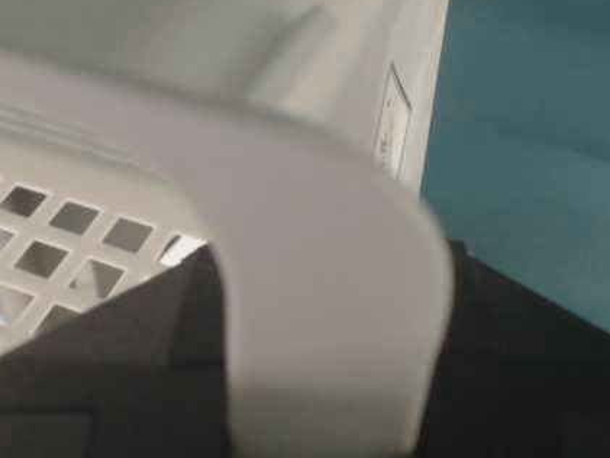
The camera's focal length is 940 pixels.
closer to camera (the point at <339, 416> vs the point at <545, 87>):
The point at <339, 416>
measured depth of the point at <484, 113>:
55.6 centimetres
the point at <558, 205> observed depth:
57.3 centimetres
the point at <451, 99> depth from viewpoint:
55.9 centimetres
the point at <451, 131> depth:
57.0 centimetres
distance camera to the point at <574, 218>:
57.5 centimetres
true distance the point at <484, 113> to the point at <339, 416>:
48.5 centimetres
